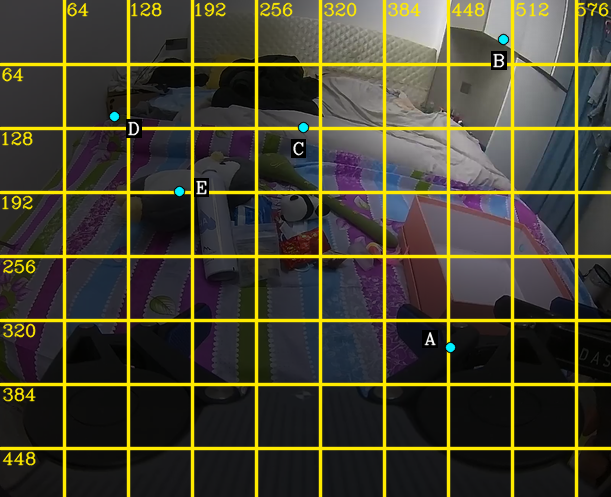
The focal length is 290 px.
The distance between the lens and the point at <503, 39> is 117.5 cm.
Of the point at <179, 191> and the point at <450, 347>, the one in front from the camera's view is the point at <450, 347>.
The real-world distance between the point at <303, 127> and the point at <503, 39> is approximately 166.1 cm.
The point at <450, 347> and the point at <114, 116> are 205.3 cm apart.
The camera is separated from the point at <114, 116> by 142.7 cm.
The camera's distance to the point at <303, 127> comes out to 86.8 cm.
